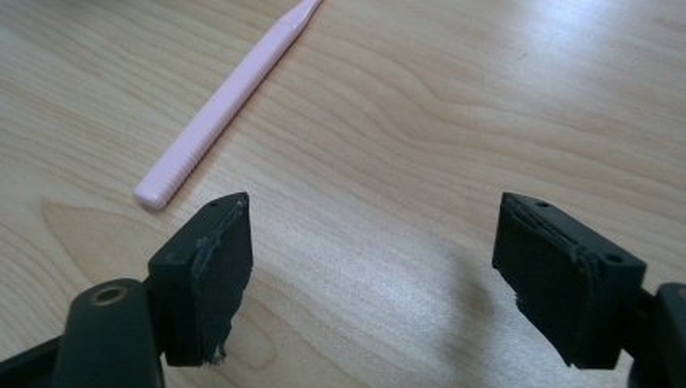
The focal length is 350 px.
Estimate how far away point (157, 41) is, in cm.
17.4
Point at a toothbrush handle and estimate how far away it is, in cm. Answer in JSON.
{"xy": [235, 89], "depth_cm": 14.9}
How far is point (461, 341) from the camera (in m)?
0.105
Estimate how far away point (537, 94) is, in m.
0.154
